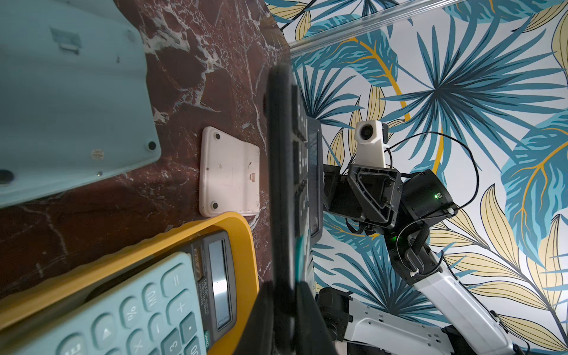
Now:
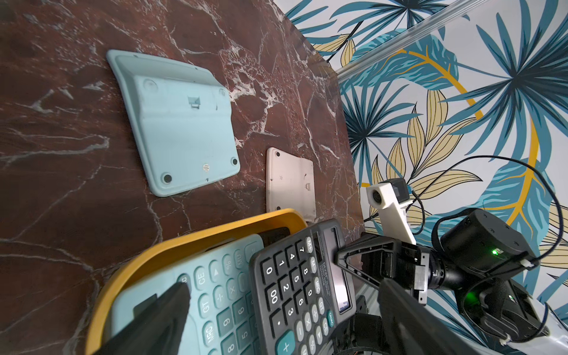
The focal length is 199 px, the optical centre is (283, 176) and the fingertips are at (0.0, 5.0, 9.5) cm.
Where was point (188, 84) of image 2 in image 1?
[51, 4]
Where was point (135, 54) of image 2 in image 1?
out of view
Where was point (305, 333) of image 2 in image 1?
out of view
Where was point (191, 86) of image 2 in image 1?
[58, 10]
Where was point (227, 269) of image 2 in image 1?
[129, 319]
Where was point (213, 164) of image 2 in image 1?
[111, 150]
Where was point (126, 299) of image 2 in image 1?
out of view
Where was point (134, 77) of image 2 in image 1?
out of view
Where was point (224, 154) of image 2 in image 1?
[133, 135]
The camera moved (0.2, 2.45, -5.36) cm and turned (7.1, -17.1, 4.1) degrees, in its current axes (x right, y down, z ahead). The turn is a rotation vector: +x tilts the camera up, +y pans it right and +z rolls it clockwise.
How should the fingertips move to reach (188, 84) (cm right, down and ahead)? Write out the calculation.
Same point in image 1: (51, 4)
Lens distortion: small
Without the rotation = (51, 4) rotated by (-7.1, 17.1, -4.1) degrees = (161, 85)
Parallax in x = 161 - 188 = -27 px
Pixels from centre = 161 - 283 = -122 px
Depth = (focal length · move right - pixels from centre · move ahead) / parallax = (199 · 0.2 - (-122) · (-5.36)) / (-27) = (39.8 - 653.92) / (-27) = -614.12 / (-27) = 22.7 cm
Right of the camera ≈ -10.9 cm
Down from the camera ≈ -9.9 cm
From the fingertips = (right, down, depth) - fingertips = (-10.9, -9.9, 22.7) - (0.0, 5.0, 9.5) = (-10.9, -14.9, 13.2) cm
Between the fingers? no
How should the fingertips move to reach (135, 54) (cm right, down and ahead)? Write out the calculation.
Same point in image 1: out of view, so can't triangulate
Estimated depth ≈ 20.9 cm
Right of the camera ≈ -15.6 cm
Down from the camera ≈ -12.1 cm
From the fingertips = (right, down, depth) - fingertips = (-15.6, -12.1, 20.9) - (0.0, 5.0, 9.5) = (-15.6, -17.1, 11.4) cm
Between the fingers? no
